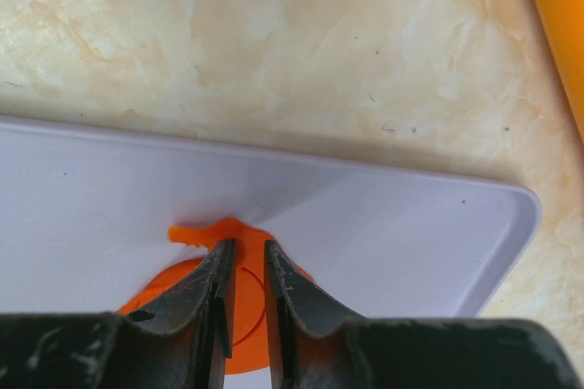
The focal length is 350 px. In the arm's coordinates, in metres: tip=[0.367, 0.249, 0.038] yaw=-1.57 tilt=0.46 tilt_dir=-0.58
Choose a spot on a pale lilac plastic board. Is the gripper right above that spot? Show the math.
Pale lilac plastic board: at (50, 200)
Going straight down, the gripper lands at: (239, 225)
Error right in the image ≈ -0.075 m
Error up in the image ≈ 0.022 m
Image right, in the arm's axes = (cos(yaw), sin(yaw)) = (cos(-1.57), sin(-1.57)) = (0.001, -1.000)
Image up, in the arm's axes = (-sin(yaw), cos(yaw)) = (1.000, 0.001)
Move = error right × image right + error up × image up = -0.075 × (0.001, -1.000) + 0.022 × (1.000, 0.001) = (0.022, 0.075) m
New position = tip + move = (0.367, 0.249) + (0.022, 0.075) = (0.389, 0.324) m
Distance to move = √(0.022² + 0.075²) = 0.078 m
Lined up (within 0.02 m)? 0.078 ≥ 0.02, so no
